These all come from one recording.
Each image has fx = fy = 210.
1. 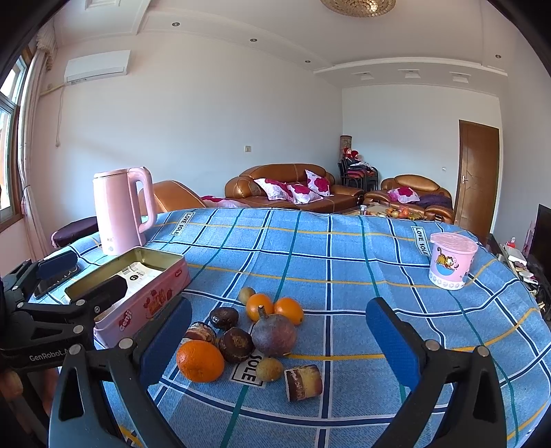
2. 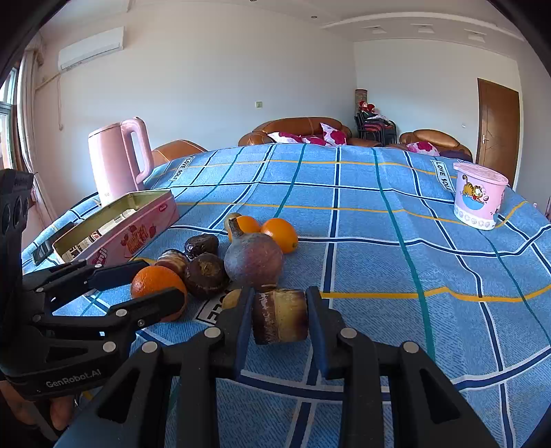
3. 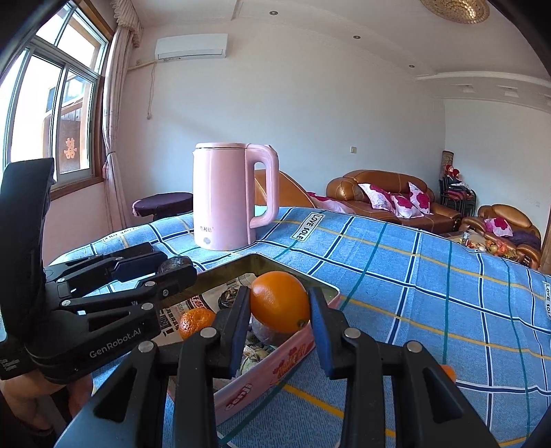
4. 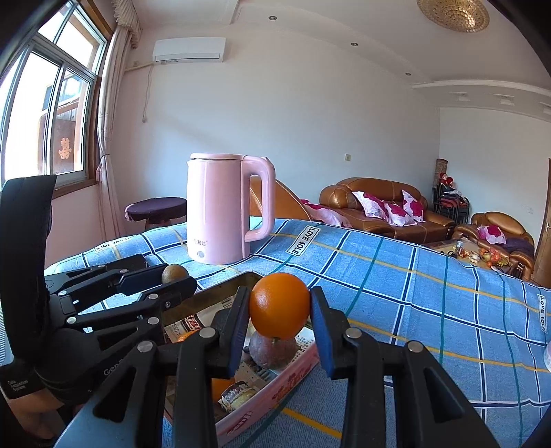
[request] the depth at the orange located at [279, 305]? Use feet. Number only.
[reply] 0.3
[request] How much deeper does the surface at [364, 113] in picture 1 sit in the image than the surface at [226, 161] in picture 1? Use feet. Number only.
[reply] 3.5
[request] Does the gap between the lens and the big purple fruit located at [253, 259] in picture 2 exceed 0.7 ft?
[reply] No
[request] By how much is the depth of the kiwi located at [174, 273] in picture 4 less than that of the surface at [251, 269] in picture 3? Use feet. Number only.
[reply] 0.5
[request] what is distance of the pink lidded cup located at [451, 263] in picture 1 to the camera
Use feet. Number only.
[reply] 0.9
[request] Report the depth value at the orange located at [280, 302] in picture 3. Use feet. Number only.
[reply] 0.4
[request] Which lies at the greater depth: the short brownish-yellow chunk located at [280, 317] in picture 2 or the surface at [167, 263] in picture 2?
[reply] surface at [167, 263] in picture 2
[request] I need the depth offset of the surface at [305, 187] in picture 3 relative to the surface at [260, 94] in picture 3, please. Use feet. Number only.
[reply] 1.8
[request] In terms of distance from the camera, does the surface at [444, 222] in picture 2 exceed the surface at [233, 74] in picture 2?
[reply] No
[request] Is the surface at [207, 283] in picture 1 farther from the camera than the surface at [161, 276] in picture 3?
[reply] Yes
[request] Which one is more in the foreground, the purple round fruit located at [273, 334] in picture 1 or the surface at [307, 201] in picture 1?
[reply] purple round fruit located at [273, 334] in picture 1
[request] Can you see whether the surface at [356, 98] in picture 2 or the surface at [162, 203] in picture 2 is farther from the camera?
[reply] surface at [356, 98] in picture 2
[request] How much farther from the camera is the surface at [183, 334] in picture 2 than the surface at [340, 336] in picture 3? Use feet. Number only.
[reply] 0.2
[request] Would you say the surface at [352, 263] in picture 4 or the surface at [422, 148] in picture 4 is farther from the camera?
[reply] surface at [422, 148] in picture 4
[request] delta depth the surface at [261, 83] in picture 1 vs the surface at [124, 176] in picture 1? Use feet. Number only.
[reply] 7.2
